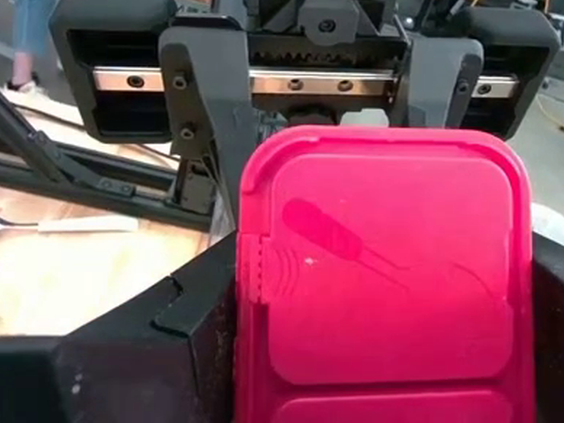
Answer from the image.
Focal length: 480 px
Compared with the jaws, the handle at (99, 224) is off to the left.
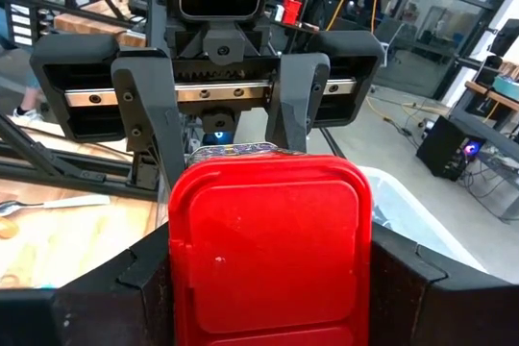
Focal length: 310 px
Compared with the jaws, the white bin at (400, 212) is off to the right.
